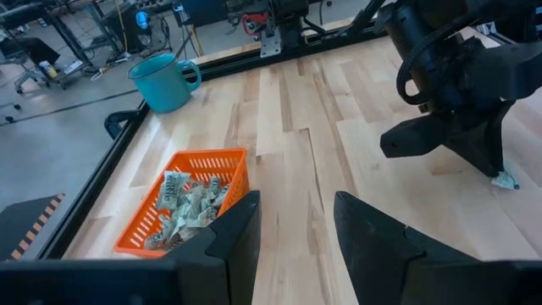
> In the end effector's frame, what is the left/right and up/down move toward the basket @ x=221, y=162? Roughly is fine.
81 millimeters left; 80 millimeters down
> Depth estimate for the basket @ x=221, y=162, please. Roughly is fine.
About 370 millimeters
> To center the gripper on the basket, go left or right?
Left
